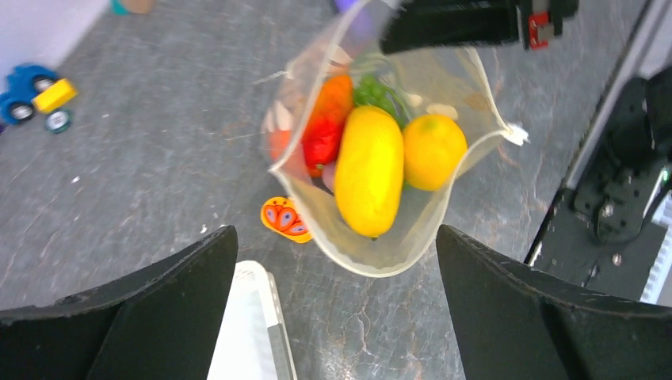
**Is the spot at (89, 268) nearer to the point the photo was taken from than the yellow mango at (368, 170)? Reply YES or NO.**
NO

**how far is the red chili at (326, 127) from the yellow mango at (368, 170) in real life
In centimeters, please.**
approx. 6.8 cm

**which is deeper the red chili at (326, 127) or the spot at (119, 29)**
the spot at (119, 29)

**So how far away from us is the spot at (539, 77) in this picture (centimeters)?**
approx. 44.3 cm

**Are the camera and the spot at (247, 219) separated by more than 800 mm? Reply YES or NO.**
NO

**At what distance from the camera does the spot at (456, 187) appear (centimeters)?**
approx. 41.6 cm

